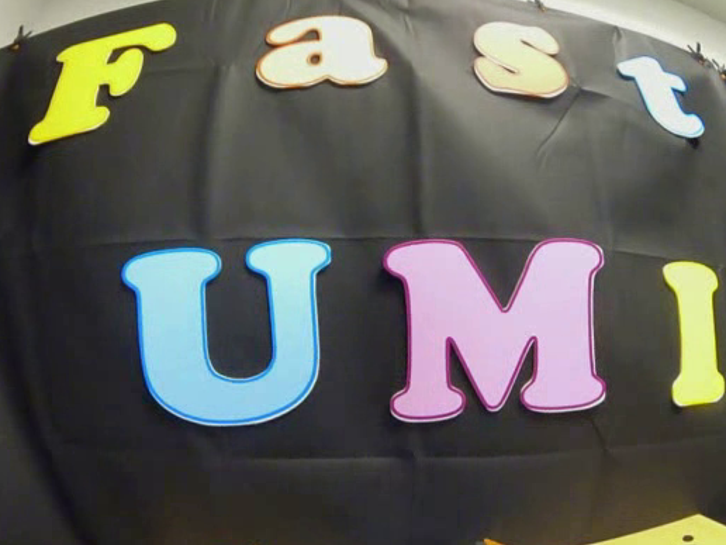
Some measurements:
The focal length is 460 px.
the spot at (528,121) depth from viewpoint: 0.725 m
the spot at (445,369) depth from viewpoint: 0.638 m
the spot at (151,459) depth from viewpoint: 0.613 m
the spot at (479,530) depth from viewpoint: 0.601 m
the spot at (643,492) depth from viewpoint: 0.598 m
